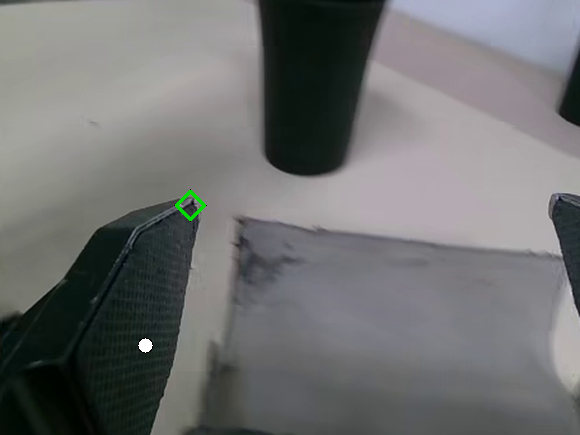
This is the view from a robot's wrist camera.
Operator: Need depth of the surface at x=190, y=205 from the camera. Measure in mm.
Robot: 98
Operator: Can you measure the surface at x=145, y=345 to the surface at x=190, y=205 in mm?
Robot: 30
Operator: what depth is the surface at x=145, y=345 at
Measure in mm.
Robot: 77
